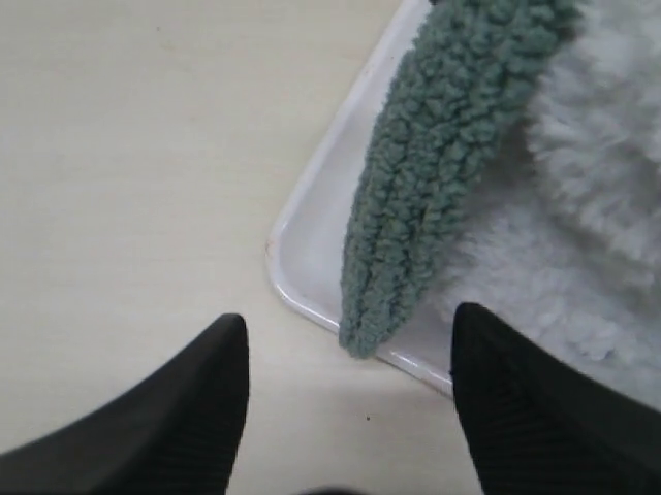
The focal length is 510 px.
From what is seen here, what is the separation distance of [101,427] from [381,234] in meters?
0.094

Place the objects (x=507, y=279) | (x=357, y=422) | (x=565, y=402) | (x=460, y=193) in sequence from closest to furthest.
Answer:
(x=565, y=402), (x=460, y=193), (x=507, y=279), (x=357, y=422)

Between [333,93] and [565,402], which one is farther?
[333,93]

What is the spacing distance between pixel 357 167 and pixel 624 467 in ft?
0.706

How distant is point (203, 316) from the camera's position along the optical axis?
24.6 centimetres

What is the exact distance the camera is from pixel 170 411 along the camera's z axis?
7.4 centimetres

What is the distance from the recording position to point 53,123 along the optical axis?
0.969 feet

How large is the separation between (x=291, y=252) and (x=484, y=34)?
0.523 ft

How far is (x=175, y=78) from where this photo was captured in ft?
0.969

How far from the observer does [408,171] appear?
131mm

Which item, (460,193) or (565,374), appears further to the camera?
(460,193)

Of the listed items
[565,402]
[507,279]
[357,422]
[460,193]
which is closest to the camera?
[565,402]

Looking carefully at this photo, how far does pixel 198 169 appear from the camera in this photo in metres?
0.274

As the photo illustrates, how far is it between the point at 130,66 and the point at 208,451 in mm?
270

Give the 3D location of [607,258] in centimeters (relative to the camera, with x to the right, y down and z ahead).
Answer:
(6.3, 0.7, 11.6)

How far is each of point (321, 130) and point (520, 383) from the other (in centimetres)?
20.9

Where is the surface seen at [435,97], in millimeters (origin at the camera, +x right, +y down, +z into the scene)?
(24, -30, 117)

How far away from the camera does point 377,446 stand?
0.217 meters

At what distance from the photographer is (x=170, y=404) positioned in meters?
0.076

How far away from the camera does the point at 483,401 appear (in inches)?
3.86

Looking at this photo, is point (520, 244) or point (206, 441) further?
point (520, 244)

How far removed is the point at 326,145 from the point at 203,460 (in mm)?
197

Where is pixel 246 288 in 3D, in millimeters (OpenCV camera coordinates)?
(-41, 29, 248)
